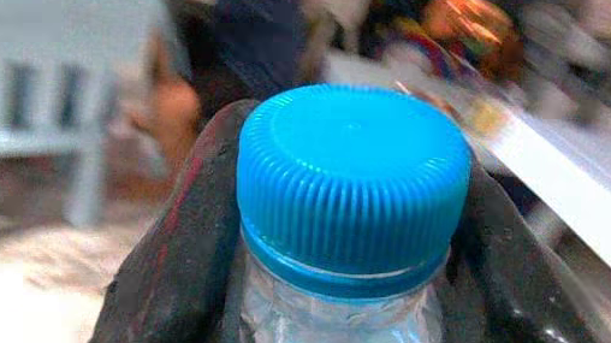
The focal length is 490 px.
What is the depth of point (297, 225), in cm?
5.9
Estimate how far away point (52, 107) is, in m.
0.986
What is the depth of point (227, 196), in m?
0.069
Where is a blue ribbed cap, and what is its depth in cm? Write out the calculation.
Pixel: (355, 173)
Endpoints: (238, 185), (463, 201)
Span in the image = √((463 - 238)² + (201 - 185)²) = 226 px
Actual span ≈ 2.9 cm
Depth = focal length × actual span / span in the image = 490 × 2.9 / 226 = 6.3 cm
